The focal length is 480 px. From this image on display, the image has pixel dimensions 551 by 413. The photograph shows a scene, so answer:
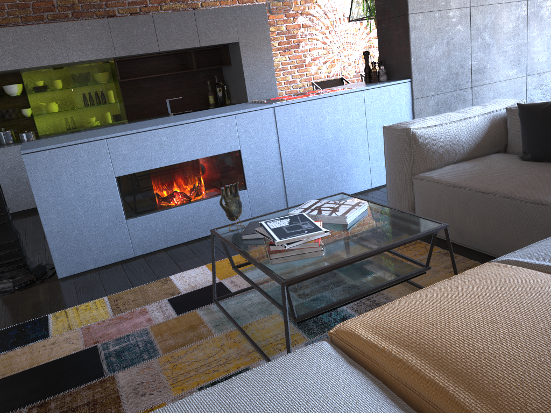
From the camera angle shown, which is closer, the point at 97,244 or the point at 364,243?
the point at 364,243

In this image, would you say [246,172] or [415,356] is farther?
[246,172]

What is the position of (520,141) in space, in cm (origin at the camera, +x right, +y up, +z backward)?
(151, 42, -294)

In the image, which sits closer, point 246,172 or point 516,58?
point 246,172

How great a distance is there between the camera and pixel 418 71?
3.95 metres

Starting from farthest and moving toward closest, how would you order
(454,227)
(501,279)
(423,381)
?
(454,227)
(501,279)
(423,381)

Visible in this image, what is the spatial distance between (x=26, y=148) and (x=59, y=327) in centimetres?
116

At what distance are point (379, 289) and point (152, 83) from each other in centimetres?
486

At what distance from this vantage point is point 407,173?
292 centimetres

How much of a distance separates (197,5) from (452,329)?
574 cm

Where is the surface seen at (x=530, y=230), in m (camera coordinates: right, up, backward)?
(1.19, -0.10, -2.22)

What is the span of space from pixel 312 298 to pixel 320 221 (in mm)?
318

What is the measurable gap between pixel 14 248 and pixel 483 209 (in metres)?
2.79

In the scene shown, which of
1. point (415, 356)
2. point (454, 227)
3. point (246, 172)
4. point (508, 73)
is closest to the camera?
point (415, 356)

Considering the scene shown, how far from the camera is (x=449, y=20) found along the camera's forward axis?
3984 mm

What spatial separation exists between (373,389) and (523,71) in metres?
4.34

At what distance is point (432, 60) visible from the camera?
3.99 m

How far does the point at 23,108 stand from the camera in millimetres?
5371

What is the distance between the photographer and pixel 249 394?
1.15 metres

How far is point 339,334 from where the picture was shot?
1.38 m

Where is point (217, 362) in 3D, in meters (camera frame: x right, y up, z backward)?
(-0.23, -0.62, -1.93)

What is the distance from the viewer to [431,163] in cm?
288

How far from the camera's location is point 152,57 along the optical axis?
585 centimetres
